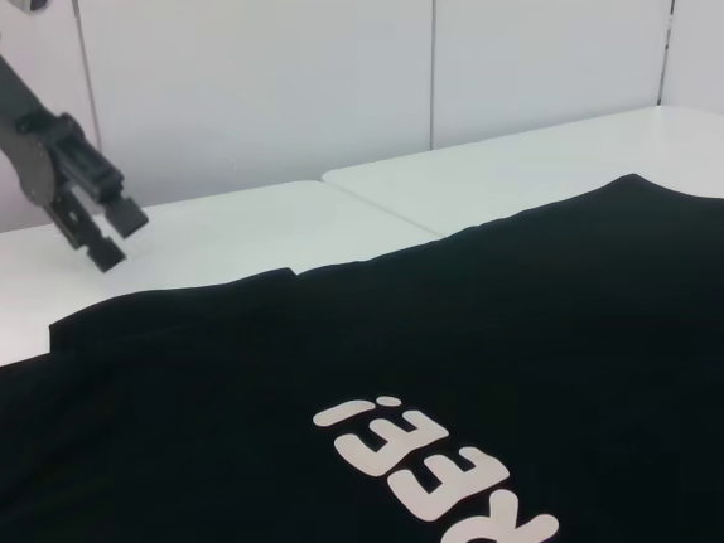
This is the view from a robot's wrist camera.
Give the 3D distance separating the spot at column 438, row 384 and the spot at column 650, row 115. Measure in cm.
83.0 centimetres
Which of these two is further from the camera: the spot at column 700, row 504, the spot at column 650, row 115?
The spot at column 650, row 115
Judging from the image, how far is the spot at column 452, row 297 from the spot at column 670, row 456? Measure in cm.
21.1 centimetres
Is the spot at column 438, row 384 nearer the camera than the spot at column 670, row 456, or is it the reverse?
The spot at column 670, row 456
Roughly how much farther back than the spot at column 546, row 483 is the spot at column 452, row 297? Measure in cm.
19.8 centimetres
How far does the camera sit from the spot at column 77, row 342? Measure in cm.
49.0 centimetres
